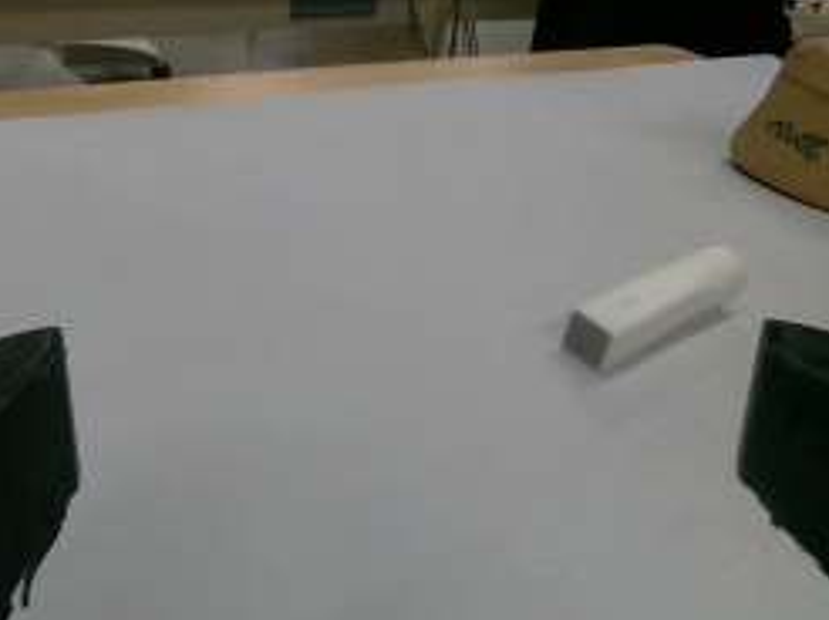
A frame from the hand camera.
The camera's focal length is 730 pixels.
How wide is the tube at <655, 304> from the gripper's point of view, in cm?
I'd estimate 2.6 centimeters.

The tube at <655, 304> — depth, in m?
It's about 0.272 meters away.

